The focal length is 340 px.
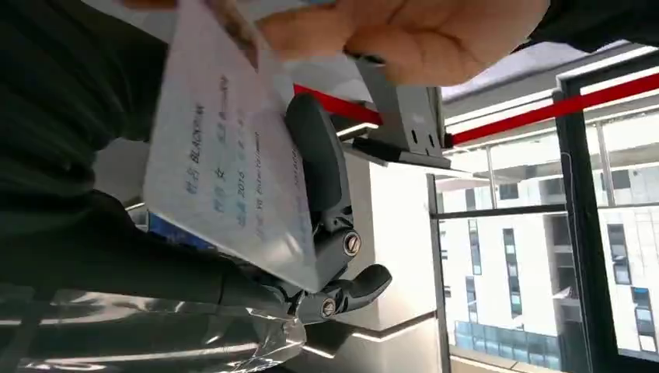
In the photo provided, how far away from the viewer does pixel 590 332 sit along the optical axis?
267.1 cm

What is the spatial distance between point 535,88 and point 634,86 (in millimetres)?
2355

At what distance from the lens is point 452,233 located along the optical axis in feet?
13.601

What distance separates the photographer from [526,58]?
2.742 meters

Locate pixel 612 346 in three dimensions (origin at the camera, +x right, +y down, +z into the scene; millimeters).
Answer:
(2210, 1237, 2607)

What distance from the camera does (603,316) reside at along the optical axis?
2665mm

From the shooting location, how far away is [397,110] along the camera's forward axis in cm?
116.3

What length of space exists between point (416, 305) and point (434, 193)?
1459 millimetres

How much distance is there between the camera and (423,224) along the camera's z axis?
407.4 cm

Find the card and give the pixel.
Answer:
[232, 162]

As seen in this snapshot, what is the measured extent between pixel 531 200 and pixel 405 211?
131.7 cm

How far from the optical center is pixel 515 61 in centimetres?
277.2

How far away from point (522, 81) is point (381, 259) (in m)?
2.191

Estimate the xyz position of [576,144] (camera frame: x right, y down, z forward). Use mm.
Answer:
(2204, -402, 2982)

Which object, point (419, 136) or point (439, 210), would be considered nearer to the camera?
point (419, 136)

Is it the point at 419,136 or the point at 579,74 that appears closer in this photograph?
the point at 419,136

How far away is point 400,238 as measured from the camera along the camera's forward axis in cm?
367.4

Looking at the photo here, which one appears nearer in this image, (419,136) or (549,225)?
(419,136)
